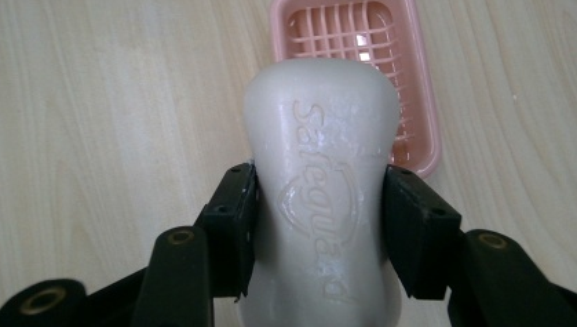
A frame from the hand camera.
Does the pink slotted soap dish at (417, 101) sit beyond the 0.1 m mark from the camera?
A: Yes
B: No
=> A
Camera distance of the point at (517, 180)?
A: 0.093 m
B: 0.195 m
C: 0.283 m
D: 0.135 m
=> B
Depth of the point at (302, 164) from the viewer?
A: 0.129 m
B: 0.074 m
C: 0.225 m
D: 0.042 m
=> B
